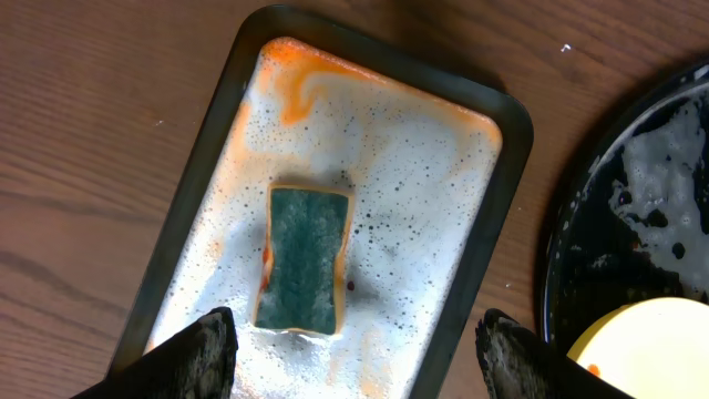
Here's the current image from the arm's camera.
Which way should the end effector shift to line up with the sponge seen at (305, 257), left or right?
left
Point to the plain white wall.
no plain white wall in this image
